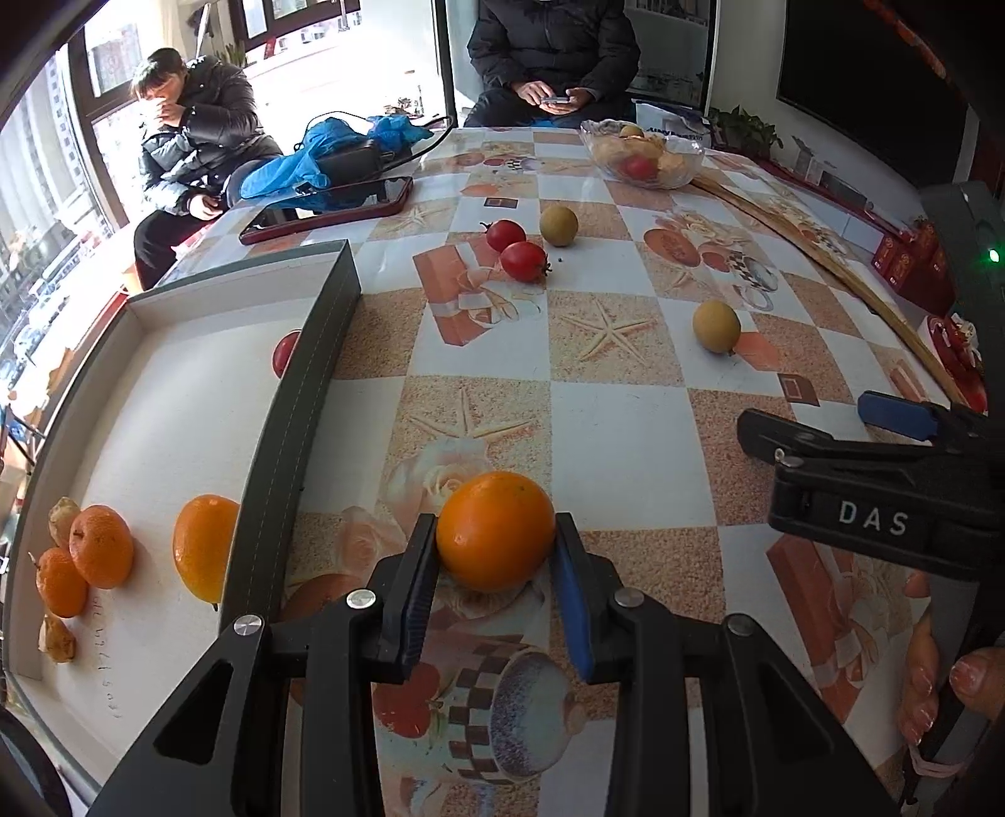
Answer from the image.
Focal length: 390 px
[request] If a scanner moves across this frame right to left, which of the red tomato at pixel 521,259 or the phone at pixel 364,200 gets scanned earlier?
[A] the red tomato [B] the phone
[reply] A
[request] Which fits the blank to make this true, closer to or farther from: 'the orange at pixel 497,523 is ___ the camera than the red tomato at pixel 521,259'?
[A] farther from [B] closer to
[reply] B
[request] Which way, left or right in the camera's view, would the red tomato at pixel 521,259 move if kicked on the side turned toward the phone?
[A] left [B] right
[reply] B
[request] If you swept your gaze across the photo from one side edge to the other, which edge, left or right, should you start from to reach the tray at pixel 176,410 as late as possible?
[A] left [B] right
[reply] B
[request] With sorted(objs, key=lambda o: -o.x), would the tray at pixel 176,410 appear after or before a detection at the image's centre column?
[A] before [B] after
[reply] B
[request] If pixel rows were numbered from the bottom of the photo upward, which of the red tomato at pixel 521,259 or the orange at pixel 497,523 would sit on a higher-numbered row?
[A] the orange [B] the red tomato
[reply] B
